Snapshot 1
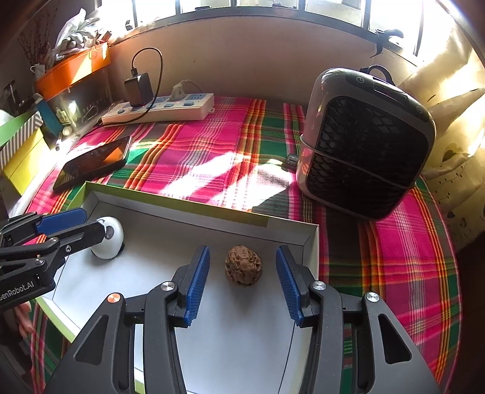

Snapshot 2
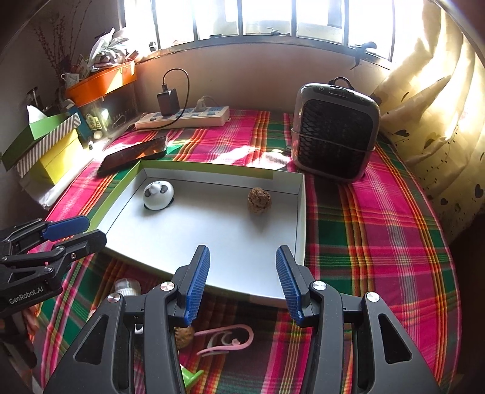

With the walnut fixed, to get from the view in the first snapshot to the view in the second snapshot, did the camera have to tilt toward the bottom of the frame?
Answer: yes
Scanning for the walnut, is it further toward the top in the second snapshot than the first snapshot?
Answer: yes
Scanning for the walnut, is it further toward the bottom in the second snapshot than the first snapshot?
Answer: no
